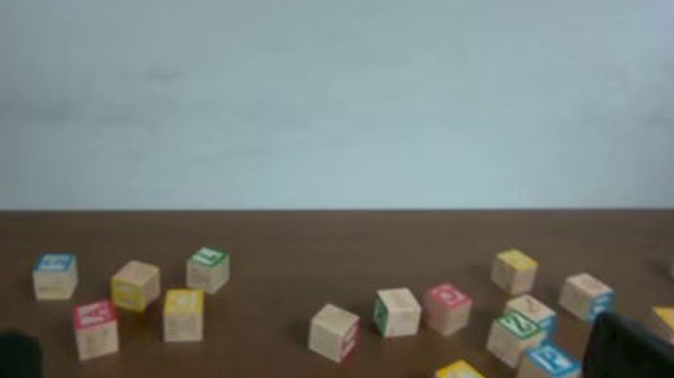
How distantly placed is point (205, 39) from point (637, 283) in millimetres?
553

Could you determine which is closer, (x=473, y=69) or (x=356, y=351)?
(x=356, y=351)

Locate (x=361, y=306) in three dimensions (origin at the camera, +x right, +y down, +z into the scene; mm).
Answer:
(22, 113, 514)

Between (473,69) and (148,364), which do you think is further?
(473,69)

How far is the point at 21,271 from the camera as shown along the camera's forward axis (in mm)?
503

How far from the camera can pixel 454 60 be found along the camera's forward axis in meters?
0.646

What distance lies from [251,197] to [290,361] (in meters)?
0.275

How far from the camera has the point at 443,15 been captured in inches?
24.41

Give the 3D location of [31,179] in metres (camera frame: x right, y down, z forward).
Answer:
(-0.366, -0.011, 0.596)

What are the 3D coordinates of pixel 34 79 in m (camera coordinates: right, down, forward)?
(-0.336, -0.122, 0.550)

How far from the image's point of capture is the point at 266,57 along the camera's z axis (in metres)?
0.595

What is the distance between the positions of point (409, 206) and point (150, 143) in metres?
0.349

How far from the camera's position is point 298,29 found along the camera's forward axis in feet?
1.939

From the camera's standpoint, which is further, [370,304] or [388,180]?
[388,180]

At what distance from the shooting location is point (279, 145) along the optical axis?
645 millimetres

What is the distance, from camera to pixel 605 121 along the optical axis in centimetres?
73.1

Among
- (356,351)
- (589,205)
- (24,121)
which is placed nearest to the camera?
(356,351)

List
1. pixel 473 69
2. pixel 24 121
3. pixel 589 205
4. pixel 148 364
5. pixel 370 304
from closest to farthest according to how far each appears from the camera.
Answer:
1. pixel 148 364
2. pixel 370 304
3. pixel 24 121
4. pixel 473 69
5. pixel 589 205

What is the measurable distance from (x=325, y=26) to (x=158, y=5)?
0.187m

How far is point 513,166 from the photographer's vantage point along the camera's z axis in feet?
2.397

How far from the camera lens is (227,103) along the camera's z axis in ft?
1.996

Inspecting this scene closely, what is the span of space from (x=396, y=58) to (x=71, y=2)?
1.213 feet

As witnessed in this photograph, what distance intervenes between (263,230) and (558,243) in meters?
0.368
